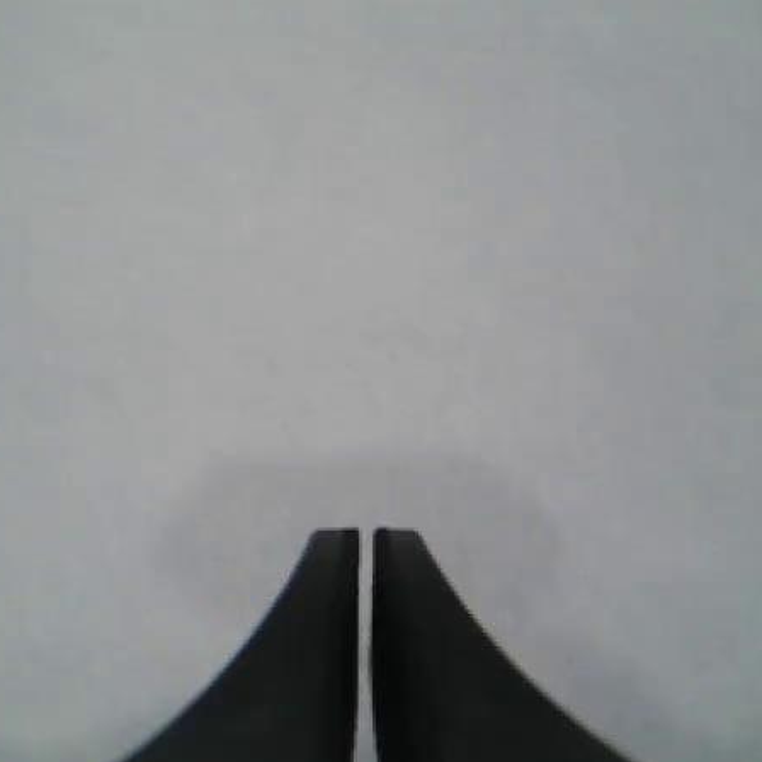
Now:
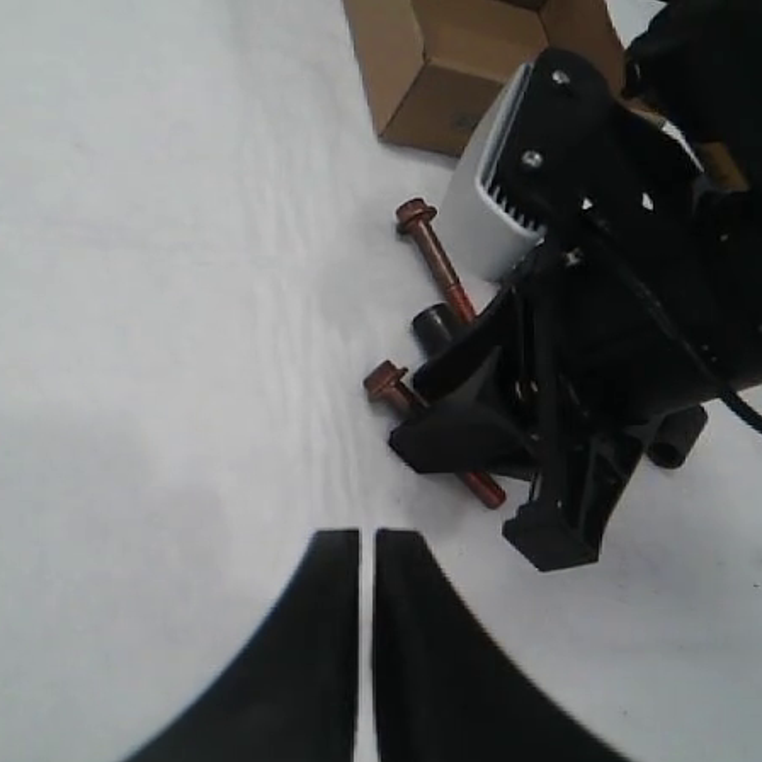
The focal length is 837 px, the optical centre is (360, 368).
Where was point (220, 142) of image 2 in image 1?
out of view
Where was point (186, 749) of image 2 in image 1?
on the gripper
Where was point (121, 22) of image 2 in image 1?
out of view
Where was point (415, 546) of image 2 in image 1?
on the gripper
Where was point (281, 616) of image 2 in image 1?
on the gripper
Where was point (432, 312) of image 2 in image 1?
out of view
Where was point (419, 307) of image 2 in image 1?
out of view
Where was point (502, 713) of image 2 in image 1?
on the gripper
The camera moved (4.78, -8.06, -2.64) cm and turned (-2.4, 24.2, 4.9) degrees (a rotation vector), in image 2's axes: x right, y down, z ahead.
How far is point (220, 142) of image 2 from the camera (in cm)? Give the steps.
In image 1: out of view, so can't triangulate
Estimated depth ≈ 39.7 cm
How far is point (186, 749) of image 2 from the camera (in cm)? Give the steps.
In image 1: it moves with the camera, so can't triangulate
Estimated depth ≈ 6.7 cm
